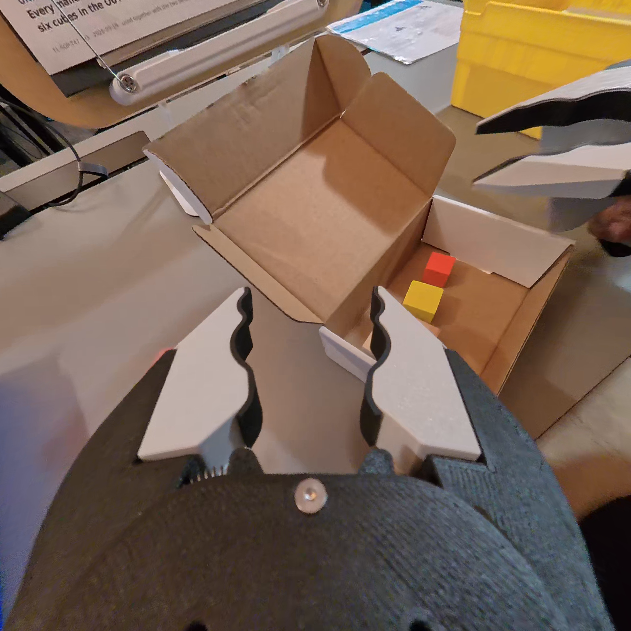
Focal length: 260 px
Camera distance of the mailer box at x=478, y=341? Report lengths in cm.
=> It's roughly 21.1 centimetres from the lens.
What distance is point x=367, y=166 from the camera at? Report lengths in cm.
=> 21.4 centimetres, roughly.
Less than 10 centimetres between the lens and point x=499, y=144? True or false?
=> False
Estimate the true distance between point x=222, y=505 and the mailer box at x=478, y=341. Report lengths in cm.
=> About 22.0 centimetres.
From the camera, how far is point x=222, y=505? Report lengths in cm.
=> Around 4.9 centimetres.
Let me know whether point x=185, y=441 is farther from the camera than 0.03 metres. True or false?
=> True
